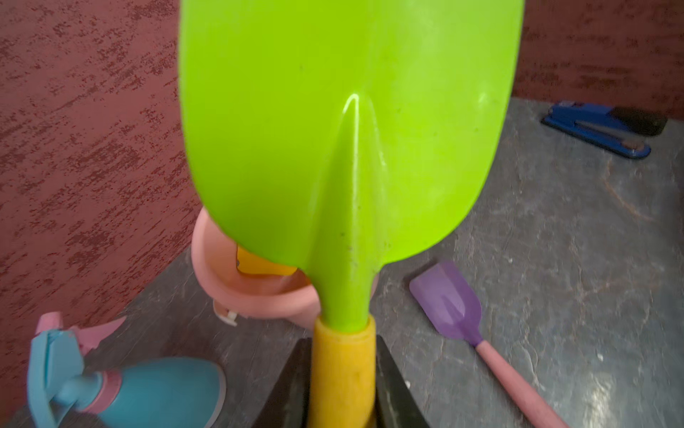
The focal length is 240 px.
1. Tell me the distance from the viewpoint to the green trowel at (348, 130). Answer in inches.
2.4
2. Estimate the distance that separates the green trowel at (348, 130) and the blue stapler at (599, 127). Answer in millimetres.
586
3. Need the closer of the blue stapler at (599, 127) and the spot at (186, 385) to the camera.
spot at (186, 385)
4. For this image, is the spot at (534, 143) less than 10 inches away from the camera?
no
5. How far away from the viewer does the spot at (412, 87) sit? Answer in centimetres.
6.6
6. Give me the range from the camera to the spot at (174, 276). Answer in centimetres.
46.8
